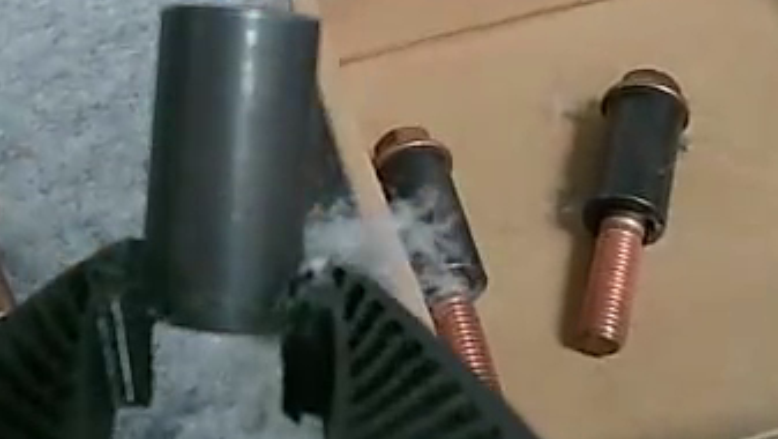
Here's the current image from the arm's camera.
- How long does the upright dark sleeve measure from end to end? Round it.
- Around 0.04 m
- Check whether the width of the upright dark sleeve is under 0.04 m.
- Yep
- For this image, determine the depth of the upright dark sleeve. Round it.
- Around 0.12 m
